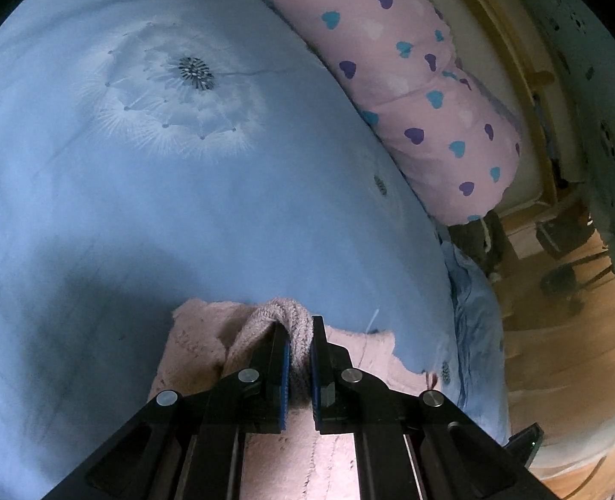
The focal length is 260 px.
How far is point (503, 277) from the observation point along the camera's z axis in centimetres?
95.8

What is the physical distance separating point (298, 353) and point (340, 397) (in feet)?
0.105

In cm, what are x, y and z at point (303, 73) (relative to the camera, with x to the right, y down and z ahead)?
(-0.4, -29.2, 36.5)

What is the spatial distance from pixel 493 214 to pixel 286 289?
4.052 ft

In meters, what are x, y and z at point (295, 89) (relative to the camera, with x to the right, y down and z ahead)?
(-0.015, -0.224, 0.318)

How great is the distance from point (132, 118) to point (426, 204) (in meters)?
0.676

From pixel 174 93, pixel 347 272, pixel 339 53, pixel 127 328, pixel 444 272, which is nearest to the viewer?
pixel 127 328

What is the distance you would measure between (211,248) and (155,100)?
0.117 metres

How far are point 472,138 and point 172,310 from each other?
2.107 ft

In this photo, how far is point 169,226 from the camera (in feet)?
0.431

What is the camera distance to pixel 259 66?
0.266m

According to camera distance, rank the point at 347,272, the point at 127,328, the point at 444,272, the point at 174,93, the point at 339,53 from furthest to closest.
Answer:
the point at 444,272 → the point at 339,53 → the point at 347,272 → the point at 174,93 → the point at 127,328

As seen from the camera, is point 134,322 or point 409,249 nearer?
point 134,322

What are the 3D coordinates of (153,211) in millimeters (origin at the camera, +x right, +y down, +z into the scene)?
(-84, -21, 125)

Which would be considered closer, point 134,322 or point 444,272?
point 134,322

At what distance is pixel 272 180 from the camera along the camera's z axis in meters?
0.215

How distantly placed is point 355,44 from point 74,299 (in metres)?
0.586

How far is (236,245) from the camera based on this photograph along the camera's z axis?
166 millimetres

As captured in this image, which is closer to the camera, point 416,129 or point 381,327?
point 381,327

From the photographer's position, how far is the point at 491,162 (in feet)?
1.648

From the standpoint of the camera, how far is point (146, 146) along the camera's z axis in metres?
0.130

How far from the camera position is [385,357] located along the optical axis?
239 mm

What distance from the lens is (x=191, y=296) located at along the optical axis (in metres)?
0.130
